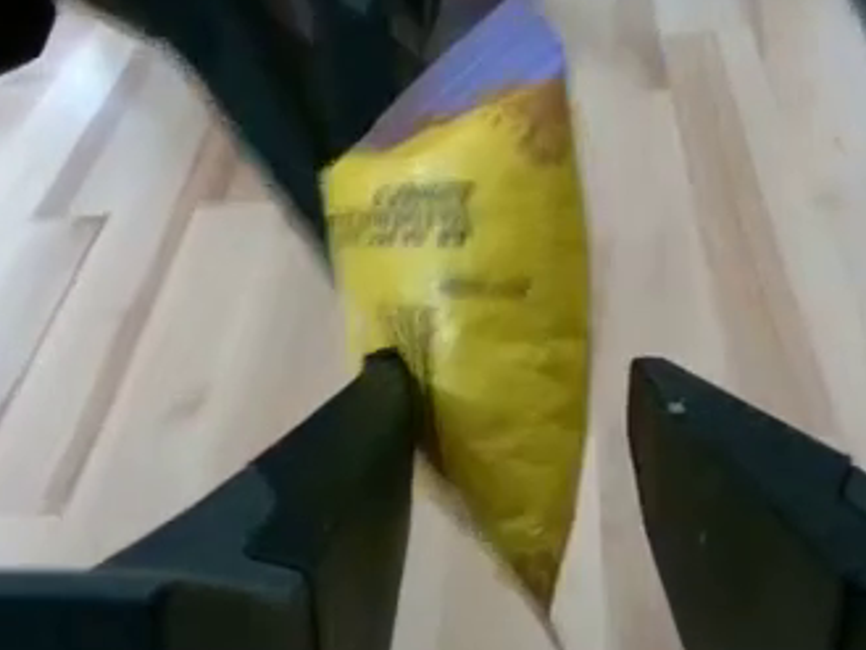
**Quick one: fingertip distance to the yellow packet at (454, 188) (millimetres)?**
29 millimetres

